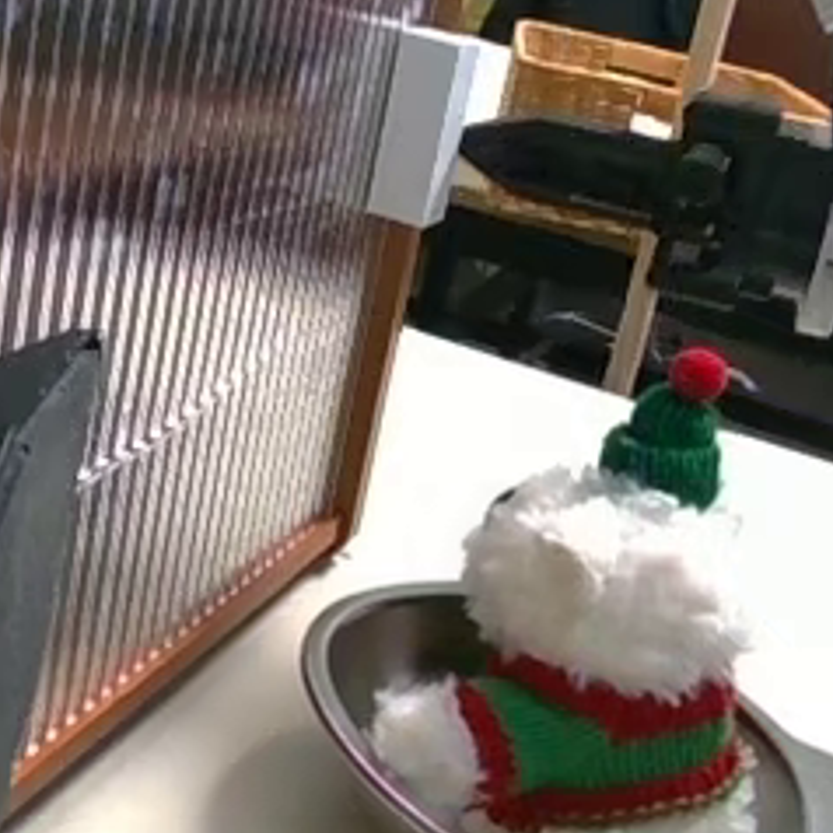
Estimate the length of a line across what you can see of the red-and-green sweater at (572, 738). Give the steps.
Physical size ≈ 6.5 cm
Endpoints: (479, 749), (732, 720)
Size in the image = sqrt((732 - 479)^2 + (749 - 720)^2) = 255 px
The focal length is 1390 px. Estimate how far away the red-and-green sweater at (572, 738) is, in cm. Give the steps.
Depth = focal length * physical size / size in the image = 1390 * 6.5 / 255 = 35.4 cm
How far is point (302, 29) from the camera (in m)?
0.341
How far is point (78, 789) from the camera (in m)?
0.359
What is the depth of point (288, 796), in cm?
37.3
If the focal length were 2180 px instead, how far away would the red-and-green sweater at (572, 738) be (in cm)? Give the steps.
Depth = focal length * physical size / size in the image = 2180 * 6.5 / 255 = 55.6 cm
